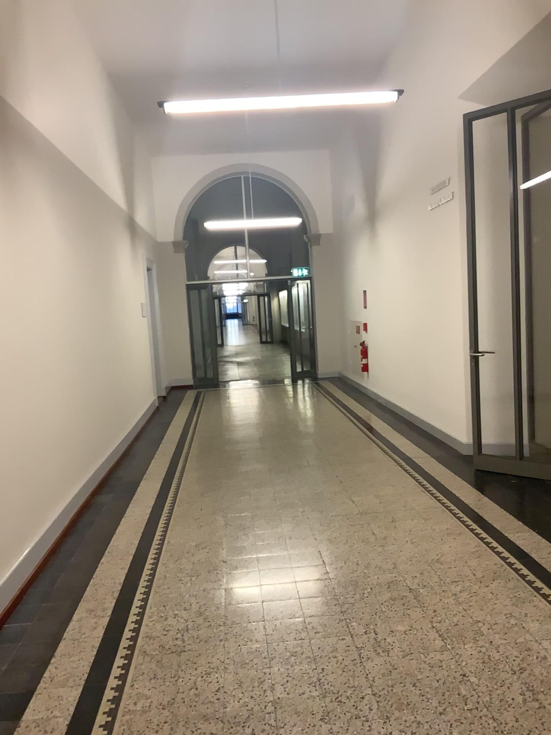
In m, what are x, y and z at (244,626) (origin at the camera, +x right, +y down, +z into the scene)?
(-0.15, 1.31, 3.01)

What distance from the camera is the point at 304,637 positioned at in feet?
9.44

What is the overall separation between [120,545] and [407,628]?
207 centimetres

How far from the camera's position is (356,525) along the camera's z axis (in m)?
4.27

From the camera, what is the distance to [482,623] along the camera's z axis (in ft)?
9.53

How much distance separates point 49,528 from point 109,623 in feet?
3.77

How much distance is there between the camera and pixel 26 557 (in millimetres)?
3410

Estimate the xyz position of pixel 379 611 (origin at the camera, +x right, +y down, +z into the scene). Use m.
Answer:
(0.52, 1.26, 3.07)

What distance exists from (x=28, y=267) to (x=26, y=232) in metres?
0.23

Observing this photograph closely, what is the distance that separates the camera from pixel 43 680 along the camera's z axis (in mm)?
2646

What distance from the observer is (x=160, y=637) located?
9.67 ft

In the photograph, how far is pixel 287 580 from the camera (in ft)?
11.4

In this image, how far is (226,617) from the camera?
10.2 feet

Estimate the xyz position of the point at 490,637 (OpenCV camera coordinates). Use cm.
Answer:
(98, 126, 278)

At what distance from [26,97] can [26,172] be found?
0.73 m

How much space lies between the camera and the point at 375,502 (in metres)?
4.71
